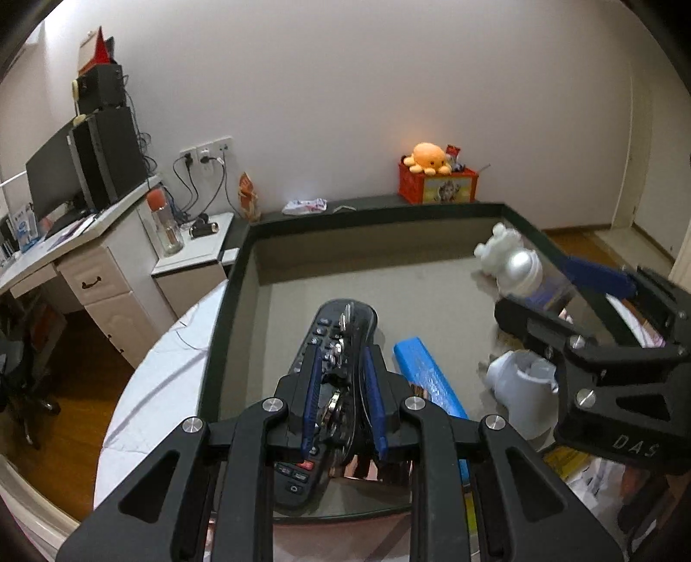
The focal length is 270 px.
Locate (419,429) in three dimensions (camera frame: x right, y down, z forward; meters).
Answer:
(0.023, 0.042, 0.066)

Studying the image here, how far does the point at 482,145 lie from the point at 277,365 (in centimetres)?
144.2

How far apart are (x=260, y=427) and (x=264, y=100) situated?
1.126 m

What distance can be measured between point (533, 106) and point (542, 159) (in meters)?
0.368

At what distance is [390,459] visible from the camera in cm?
6.1

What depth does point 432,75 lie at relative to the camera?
858mm

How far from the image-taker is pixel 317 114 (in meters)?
0.925

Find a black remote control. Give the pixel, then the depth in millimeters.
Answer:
(341, 328), 174 millimeters

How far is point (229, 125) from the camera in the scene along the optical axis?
34.48 inches

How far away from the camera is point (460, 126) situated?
1.029 metres

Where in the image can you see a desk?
[86,233]

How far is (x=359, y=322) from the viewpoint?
0.585 feet

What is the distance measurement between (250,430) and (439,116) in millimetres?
1328

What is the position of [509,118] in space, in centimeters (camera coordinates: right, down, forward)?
(91.8, -89.2, 100.7)

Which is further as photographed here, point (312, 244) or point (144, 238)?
point (144, 238)

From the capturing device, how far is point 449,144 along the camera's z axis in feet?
3.560

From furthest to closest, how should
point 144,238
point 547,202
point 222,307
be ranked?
point 547,202 > point 144,238 > point 222,307

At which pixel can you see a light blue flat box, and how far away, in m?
(432, 380), 0.145 m

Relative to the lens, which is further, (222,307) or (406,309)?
(406,309)

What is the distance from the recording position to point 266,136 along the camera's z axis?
37.05 inches

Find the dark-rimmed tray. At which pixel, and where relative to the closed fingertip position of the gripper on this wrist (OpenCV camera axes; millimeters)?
[232,276], offset (-75, -40, 49)
